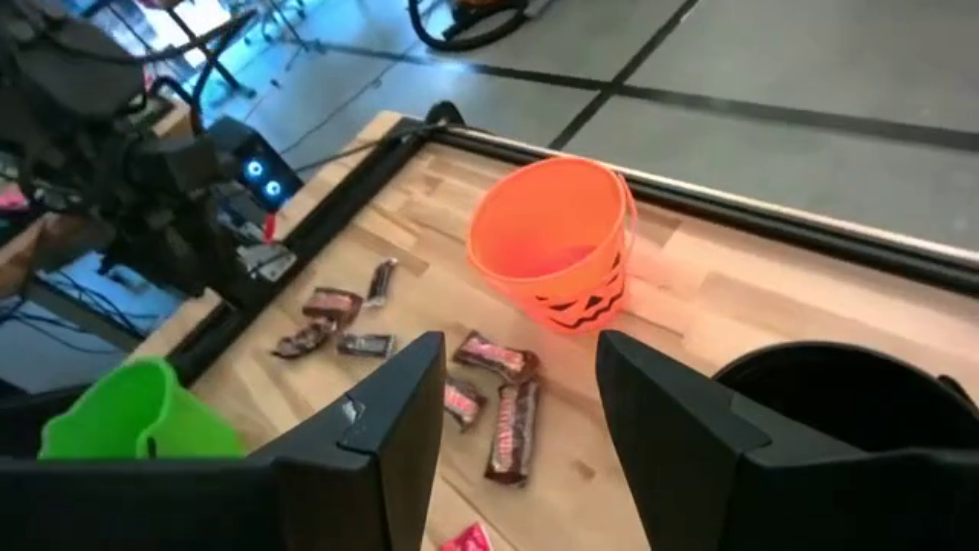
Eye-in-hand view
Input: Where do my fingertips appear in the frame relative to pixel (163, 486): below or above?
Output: In the frame, the fingertips are above pixel (163, 486).
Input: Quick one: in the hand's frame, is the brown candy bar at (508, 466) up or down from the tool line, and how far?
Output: It's 247 mm down.
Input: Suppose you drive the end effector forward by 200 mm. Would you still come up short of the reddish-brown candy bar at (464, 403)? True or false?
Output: true
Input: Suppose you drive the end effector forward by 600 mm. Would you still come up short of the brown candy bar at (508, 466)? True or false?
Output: false
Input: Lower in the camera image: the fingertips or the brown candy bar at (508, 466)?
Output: In the camera image, the brown candy bar at (508, 466) appears lower than the fingertips.
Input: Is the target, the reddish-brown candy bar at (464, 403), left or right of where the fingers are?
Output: My answer: left.
